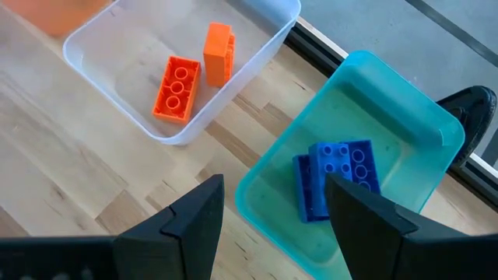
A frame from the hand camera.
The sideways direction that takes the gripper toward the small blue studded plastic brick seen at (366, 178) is right.
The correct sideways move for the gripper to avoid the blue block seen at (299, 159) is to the left.
